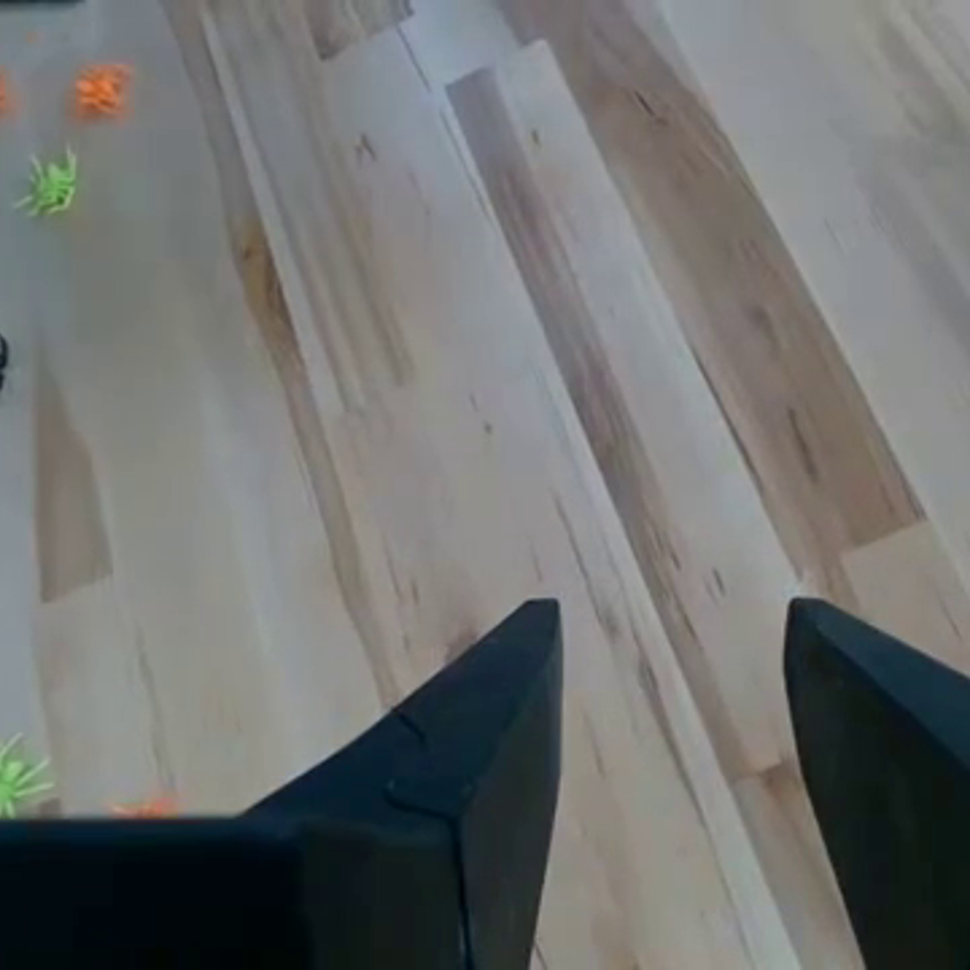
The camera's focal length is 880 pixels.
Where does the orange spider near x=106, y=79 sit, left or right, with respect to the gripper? Left, as far as I can tell.
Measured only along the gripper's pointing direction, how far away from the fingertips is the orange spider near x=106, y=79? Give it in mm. About 328 mm.
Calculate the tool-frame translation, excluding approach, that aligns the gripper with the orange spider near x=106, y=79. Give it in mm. It's 232 mm to the left and 90 mm up.
